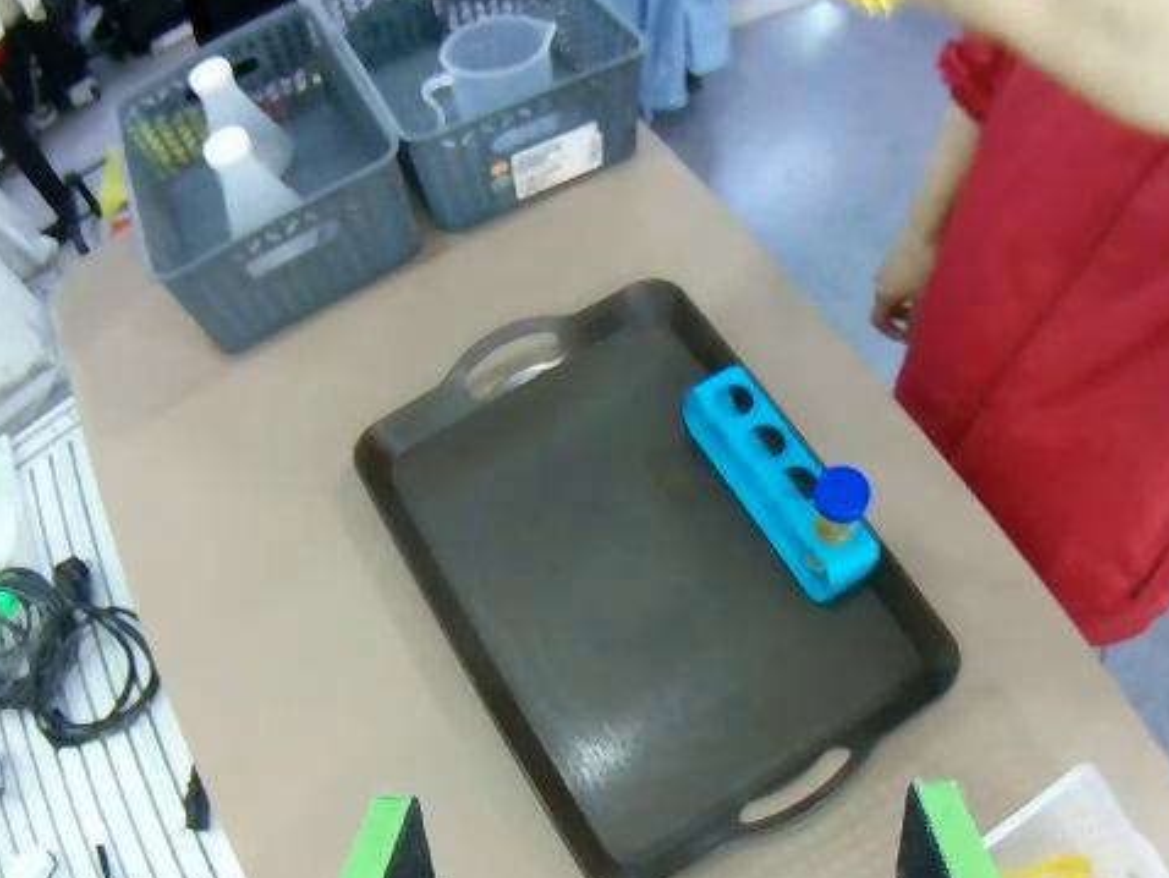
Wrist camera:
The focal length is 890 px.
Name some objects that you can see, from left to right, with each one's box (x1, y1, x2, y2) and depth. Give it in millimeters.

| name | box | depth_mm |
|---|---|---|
| yellow plastic object | [98, 147, 130, 225] | 1623 |
| gray plastic basket | [117, 5, 421, 352] | 656 |
| white plastic bottle | [188, 56, 293, 179] | 679 |
| white plastic bottle | [203, 127, 301, 237] | 665 |
| clear measuring cup | [421, 15, 558, 125] | 728 |
| blue tube rack | [682, 367, 880, 604] | 601 |
| vial with blue cap | [812, 465, 871, 545] | 512 |

